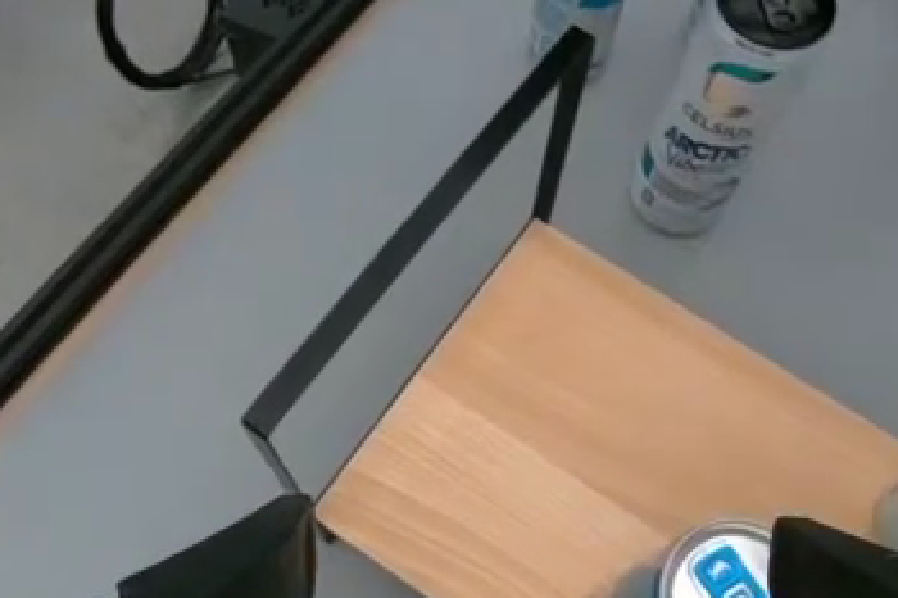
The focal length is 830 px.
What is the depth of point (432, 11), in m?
0.536
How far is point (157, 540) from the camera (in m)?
0.415
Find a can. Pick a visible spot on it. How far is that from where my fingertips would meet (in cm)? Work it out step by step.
Where the fingertips would meet: pixel (543, 548), depth ≈ 11.0 cm
Can: pixel (763, 24), depth ≈ 36.0 cm
Ahead = object depth - fingertip depth = 36.0 - 11.0 = 25.0 cm
Right of the fingertips ≈ 11.9 cm
Down from the fingertips ≈ -18.4 cm
Total distance = √(ahead² + right² + down²) = √(25.0² + 11.9² + (-18.4)²) = 33.2 cm
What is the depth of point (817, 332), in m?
0.473
